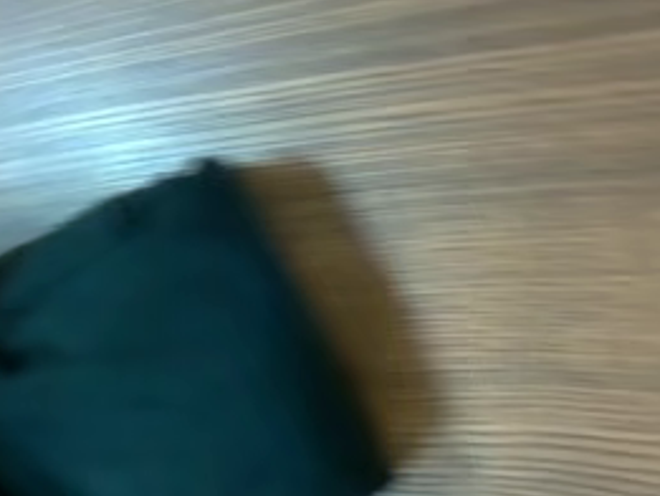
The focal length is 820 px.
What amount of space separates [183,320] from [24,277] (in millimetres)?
57

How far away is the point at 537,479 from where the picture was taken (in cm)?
24.1

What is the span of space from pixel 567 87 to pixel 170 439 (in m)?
0.15

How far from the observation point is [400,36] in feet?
0.82

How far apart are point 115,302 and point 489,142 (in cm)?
11.8

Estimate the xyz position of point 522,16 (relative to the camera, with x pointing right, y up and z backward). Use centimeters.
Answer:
(5.6, 6.7, -23.7)

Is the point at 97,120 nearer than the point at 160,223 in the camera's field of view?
No

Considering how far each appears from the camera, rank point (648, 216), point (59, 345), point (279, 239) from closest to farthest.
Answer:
1. point (648, 216)
2. point (59, 345)
3. point (279, 239)

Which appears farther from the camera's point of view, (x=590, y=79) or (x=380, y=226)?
(x=380, y=226)

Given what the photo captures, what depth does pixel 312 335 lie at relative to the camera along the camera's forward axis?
0.783 ft

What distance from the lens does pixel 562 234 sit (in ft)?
0.77

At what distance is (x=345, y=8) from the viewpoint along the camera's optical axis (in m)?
0.26

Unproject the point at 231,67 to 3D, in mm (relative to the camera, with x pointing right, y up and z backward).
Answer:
(-32, 59, -273)

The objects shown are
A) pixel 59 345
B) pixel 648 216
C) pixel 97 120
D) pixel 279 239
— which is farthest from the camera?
pixel 97 120

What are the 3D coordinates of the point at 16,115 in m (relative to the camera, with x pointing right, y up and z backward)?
(-0.114, 0.048, -0.308)

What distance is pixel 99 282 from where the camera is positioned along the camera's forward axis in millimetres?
240

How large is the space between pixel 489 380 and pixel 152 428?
0.328 feet

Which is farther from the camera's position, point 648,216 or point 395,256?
point 395,256

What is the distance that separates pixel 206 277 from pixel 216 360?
0.02 metres

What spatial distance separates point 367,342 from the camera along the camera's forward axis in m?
0.26

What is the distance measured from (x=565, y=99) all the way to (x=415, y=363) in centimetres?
9.1

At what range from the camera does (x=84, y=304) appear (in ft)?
0.80

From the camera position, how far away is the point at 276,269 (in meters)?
0.24
